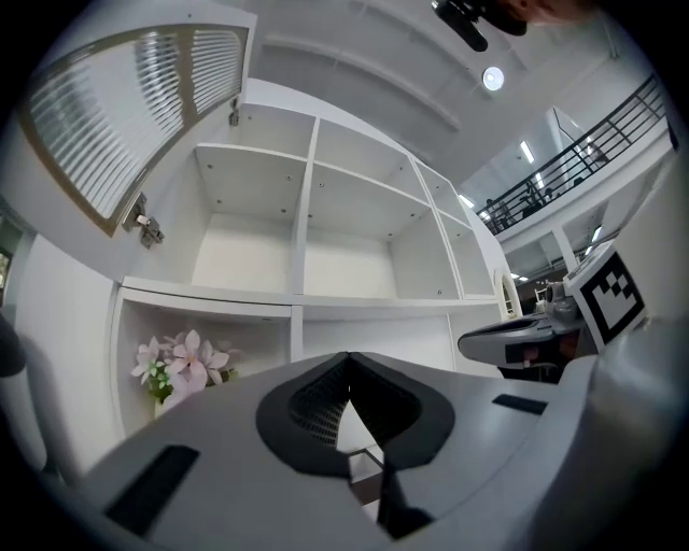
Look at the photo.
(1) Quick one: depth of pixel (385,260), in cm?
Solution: approximately 63.4 cm
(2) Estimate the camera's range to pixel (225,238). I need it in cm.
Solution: approximately 41.8 cm
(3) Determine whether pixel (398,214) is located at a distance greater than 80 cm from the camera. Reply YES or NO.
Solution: NO
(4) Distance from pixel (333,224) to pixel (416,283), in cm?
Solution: approximately 34.4 cm
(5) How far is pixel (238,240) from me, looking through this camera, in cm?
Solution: approximately 43.3 cm
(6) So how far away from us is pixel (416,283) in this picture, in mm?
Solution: approximately 516 mm
